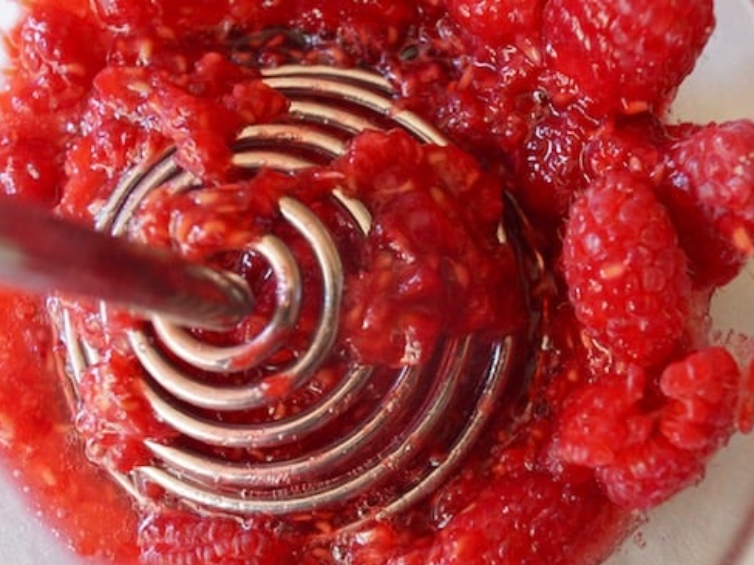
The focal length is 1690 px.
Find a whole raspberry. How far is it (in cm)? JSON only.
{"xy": [626, 269], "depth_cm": 19.2}
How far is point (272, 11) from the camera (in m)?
0.230
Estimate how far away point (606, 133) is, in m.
0.206
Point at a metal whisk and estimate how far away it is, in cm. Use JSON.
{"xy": [357, 437], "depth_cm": 22.4}
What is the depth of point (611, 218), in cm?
19.2
